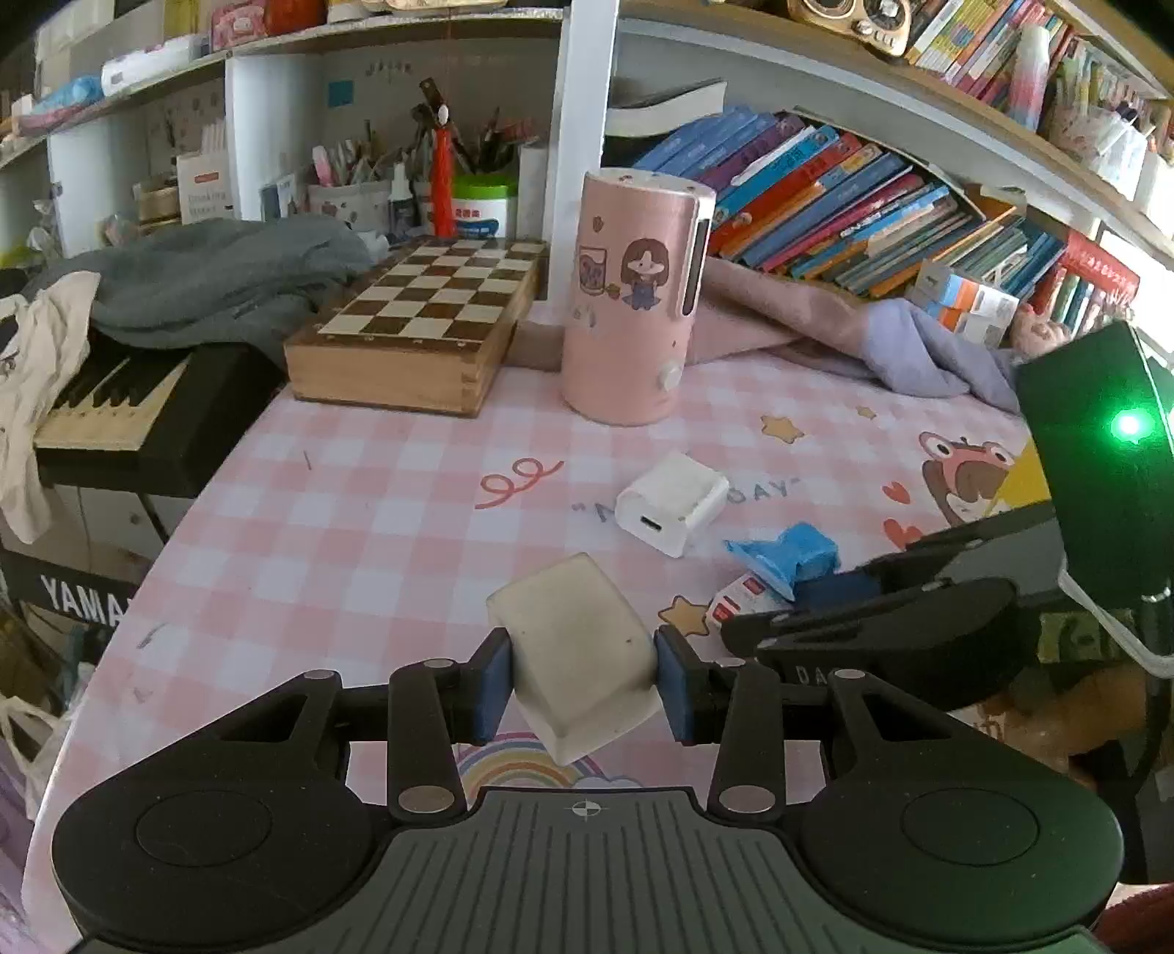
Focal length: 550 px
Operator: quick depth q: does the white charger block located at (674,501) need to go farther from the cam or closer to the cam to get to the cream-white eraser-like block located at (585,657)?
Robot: closer
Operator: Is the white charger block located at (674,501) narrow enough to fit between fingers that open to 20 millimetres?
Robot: no
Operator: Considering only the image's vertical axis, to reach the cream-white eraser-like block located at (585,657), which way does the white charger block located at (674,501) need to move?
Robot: down
